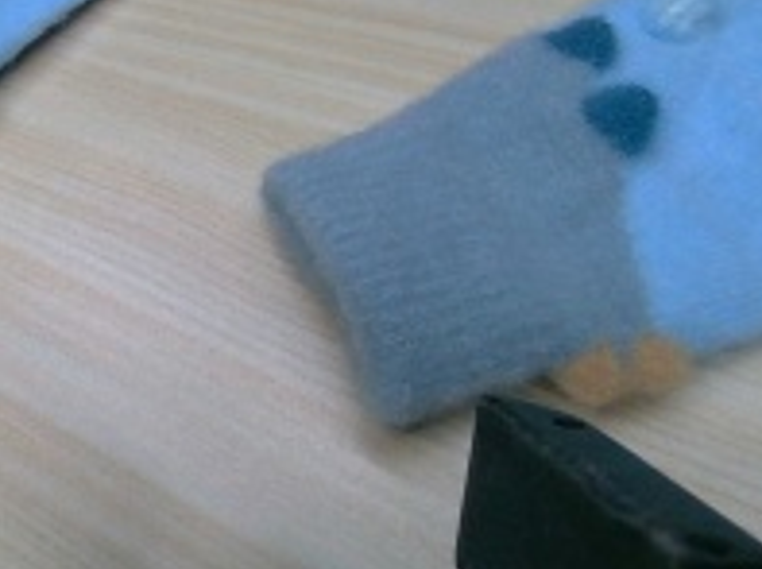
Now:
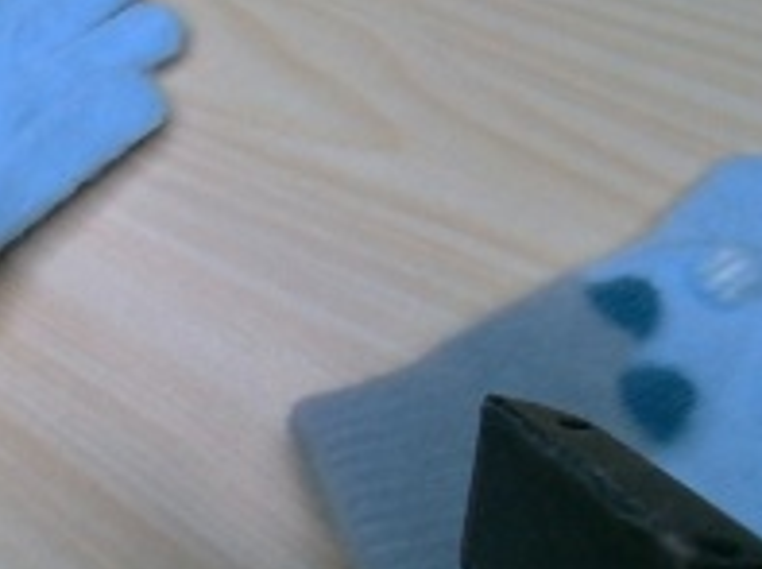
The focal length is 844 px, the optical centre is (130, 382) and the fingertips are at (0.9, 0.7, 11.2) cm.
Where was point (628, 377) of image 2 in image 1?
[591, 102]
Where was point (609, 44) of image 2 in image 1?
out of view
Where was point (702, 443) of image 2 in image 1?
[670, 154]
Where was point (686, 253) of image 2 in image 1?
[638, 0]
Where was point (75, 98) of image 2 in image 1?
out of view
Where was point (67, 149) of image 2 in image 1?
out of view
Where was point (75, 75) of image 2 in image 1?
out of view
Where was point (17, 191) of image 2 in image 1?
out of view
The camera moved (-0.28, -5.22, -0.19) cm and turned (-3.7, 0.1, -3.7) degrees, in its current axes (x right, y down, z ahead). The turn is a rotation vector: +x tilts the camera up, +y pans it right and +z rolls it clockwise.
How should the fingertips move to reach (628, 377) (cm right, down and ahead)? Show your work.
In image 1: (591, 102)
Lens distortion: small
Without the rotation = (591, 102) rotated by (3.7, -0.1, 3.7) degrees = (619, 72)
Disparity in y = 72 - 377 = -305 px
Pixels from centre = 72 - 382 = -310 px
Depth = (focal length * move down - pixels from centre * move ahead) / disparity = (844 * (-5.22) - (-310) * (-0.19)) / (-305) = (-4405.68 - 58.9) / (-305) = -4464.58 / (-305) = 14.6 cm
Right of the camera = (x - centre x) * depth / focal length = (628 - 130) * 14.6 / 844 = 8.6 cm
Down from the camera = (y - centre y) * depth / focal length = (377 - 382) * 14.6 / 844 = -0.1 cm
Offset = (right, down, depth) - fingertips = (8.6, -0.1, 14.6) - (0.9, 0.7, 11.2) = (7.7, -0.8, 3.4) cm
Between the fingers? no
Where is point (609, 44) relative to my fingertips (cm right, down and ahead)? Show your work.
In image 1: out of view, so can't triangulate
Estimated depth: about 19.3 cm
Right of the camera: about 11.1 cm
Down from the camera: about -7.8 cm
Offset = (right, down, depth) - fingertips = (11.1, -7.8, 19.3) - (0.9, 0.7, 11.2) = (10.2, -8.5, 8.1) cm
Between the fingers? no
